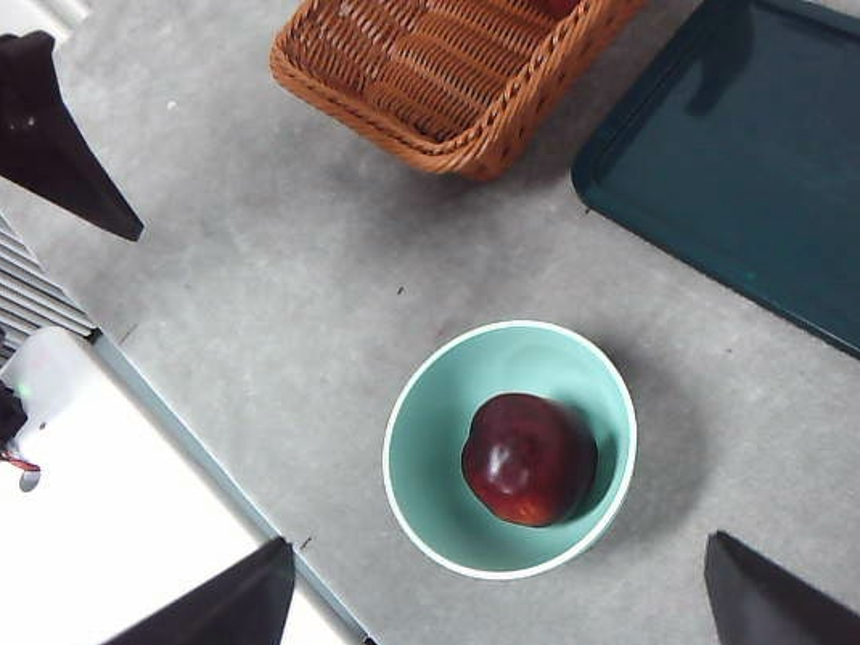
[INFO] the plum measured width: 6.1 centimeters
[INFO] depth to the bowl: 35.8 centimeters
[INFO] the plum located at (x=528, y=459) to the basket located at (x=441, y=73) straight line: 29.2 centimeters
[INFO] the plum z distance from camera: 31.5 centimeters
